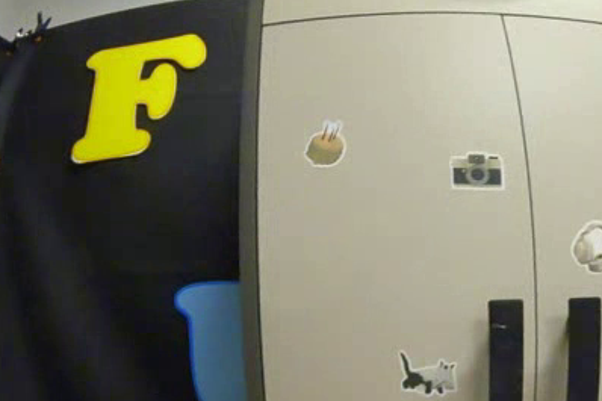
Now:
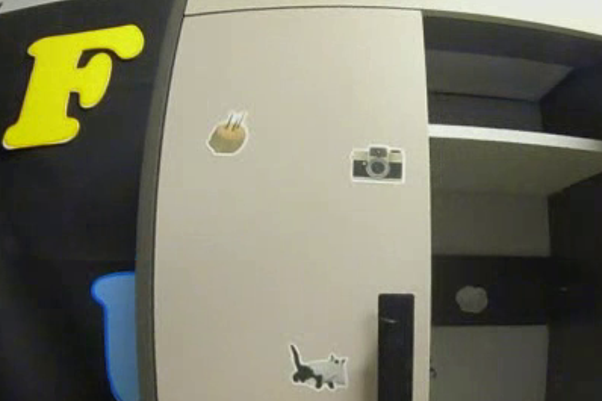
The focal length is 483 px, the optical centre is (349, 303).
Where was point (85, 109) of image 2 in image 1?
[154, 121]
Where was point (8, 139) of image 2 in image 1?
[77, 154]
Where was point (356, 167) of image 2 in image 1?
[455, 174]
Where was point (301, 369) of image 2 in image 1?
[411, 376]
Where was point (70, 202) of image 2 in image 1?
[142, 212]
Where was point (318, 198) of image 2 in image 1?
[419, 207]
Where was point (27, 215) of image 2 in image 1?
[103, 228]
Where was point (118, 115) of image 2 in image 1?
[185, 125]
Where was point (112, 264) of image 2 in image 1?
[191, 273]
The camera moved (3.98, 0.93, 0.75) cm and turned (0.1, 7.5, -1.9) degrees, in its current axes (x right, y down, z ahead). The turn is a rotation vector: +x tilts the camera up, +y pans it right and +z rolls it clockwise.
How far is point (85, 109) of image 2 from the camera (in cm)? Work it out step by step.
Same point in image 1: (154, 121)
Lens distortion: too large to triangulate
Depth by eye ≈ 78.4 cm
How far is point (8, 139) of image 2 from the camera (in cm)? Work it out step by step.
Same point in image 1: (77, 154)
Lens distortion: too large to triangulate
Depth by eye ≈ 75.3 cm
